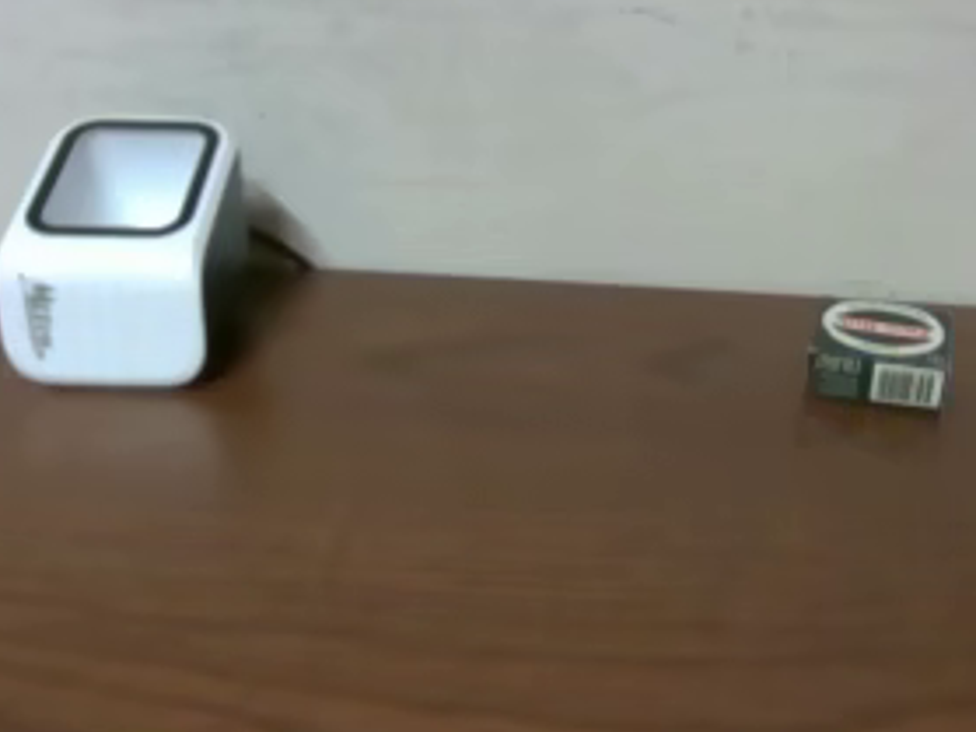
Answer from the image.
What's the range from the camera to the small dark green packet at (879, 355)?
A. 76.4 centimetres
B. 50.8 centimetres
B. 50.8 centimetres
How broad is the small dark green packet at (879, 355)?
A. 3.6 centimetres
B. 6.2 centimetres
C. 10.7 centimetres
B. 6.2 centimetres
